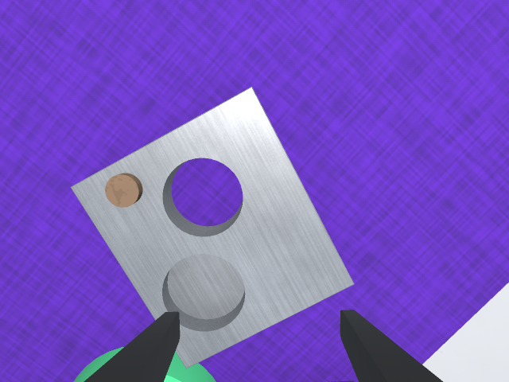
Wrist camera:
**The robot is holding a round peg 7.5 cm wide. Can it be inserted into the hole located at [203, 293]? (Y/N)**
N

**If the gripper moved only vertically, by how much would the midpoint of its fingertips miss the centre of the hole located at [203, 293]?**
~3.7 cm

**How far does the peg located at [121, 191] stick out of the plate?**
~0.7 cm

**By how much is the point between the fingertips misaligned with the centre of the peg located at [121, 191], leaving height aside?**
~8.2 cm

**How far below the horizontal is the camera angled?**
~80 deg

